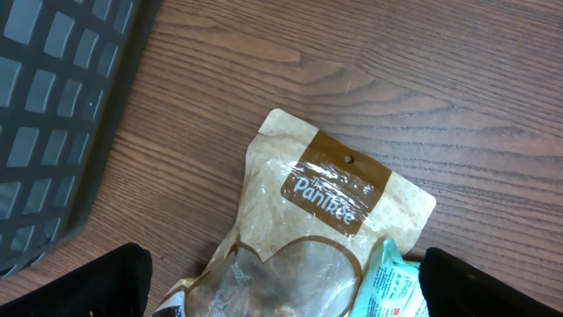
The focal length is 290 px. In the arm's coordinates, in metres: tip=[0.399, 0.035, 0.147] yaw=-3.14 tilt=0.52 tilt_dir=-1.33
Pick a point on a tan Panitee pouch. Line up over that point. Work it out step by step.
Tan Panitee pouch: pixel (327, 202)
Going straight down, the gripper lands at: (302, 209)
Error right in the image ≈ 0.019 m
Error up in the image ≈ 0.006 m
Image right, in the arm's axes = (cos(yaw), sin(yaw)) = (cos(-3.14), sin(-3.14)) = (-1.000, -0.002)
Image up, in the arm's axes = (-sin(yaw), cos(yaw)) = (0.002, -1.000)
Move = error right * image right + error up * image up = 0.019 * (-1.000, -0.002) + 0.006 * (0.002, -1.000) = (-0.019, -0.006) m
New position = tip + move = (0.399, 0.035) + (-0.019, -0.006) = (0.380, 0.029) m
Length of the move = sqrt((-0.019)^2 + (-0.006)^2) = 0.01992 m
Lined up before the move (within 0.02 m)? 0.01992 < 0.02, so yes
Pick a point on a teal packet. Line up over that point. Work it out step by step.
Teal packet: pixel (390, 296)
Going straight down, the gripper lands at: (302, 209)
Error right in the image ≈ 0.064 m
Error up in the image ≈ -0.059 m
Image right, in the arm's axes = (cos(yaw), sin(yaw)) = (cos(-3.14), sin(-3.14)) = (-1.000, -0.002)
Image up, in the arm's axes = (-sin(yaw), cos(yaw)) = (0.002, -1.000)
Move = error right * image right + error up * image up = 0.064 * (-1.000, -0.002) + (-0.059) * (0.002, -1.000) = (-0.064, 0.059) m
New position = tip + move = (0.399, 0.035) + (-0.064, 0.059) = (0.335, 0.094) m
Length of the move = sqrt((-0.064)^2 + 0.059^2) = 0.087 m
Lined up before the move (within 0.02 m)? 0.087 >= 0.02, so no
